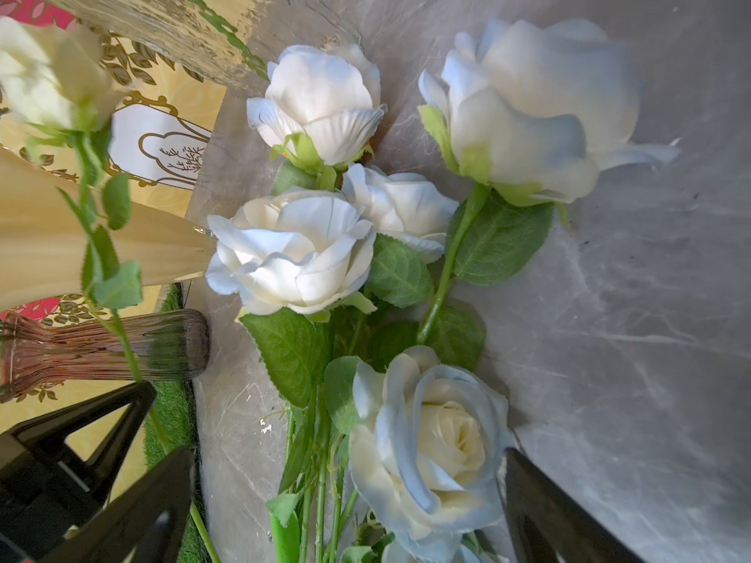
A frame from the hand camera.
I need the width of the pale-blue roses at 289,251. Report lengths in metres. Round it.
I'd put it at 0.08 metres.

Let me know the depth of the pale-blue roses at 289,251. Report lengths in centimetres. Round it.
14 centimetres.

